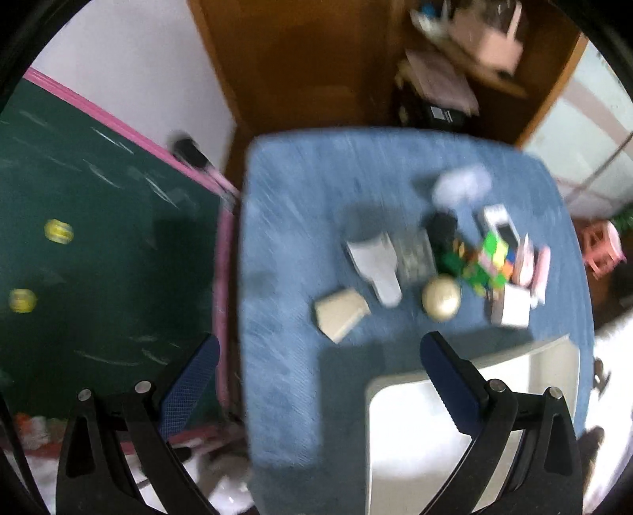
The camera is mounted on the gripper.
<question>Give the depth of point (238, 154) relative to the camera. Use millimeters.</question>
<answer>Roughly 1201 millimeters from the viewpoint.</answer>
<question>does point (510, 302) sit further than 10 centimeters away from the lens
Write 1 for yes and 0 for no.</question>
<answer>1</answer>
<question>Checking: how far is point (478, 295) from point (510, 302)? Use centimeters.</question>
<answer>Around 5 centimeters.</answer>
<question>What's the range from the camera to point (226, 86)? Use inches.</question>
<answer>Maybe 38 inches.</answer>
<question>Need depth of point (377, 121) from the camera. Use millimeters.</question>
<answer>The camera is 1234 millimeters from point (377, 121).</answer>
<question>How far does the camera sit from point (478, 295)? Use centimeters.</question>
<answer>Estimated at 28 centimeters.</answer>
